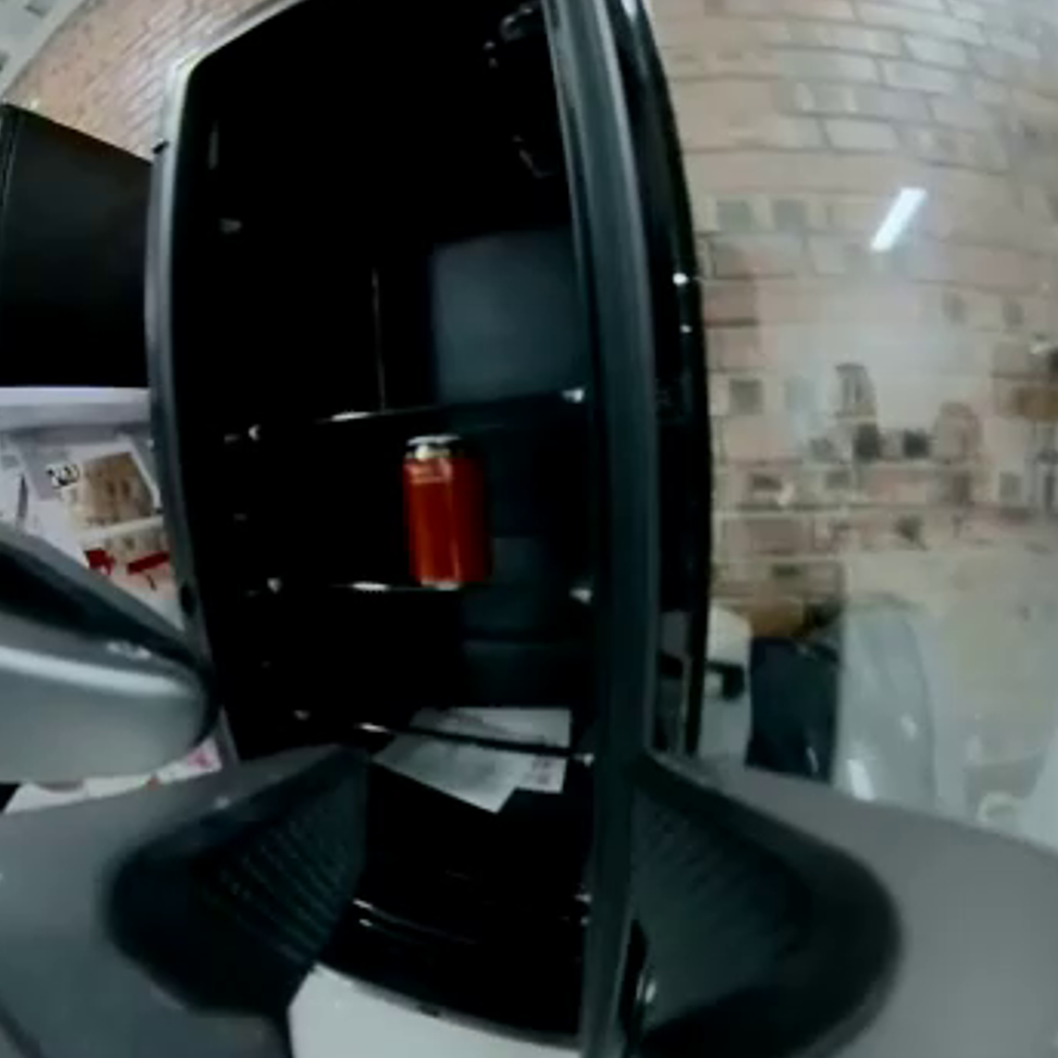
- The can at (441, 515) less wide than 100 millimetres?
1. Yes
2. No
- 1. Yes
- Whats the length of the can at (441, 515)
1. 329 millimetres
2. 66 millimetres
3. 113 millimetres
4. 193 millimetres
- 3. 113 millimetres
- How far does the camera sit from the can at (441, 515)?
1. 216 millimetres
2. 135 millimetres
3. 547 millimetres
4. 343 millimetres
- 4. 343 millimetres
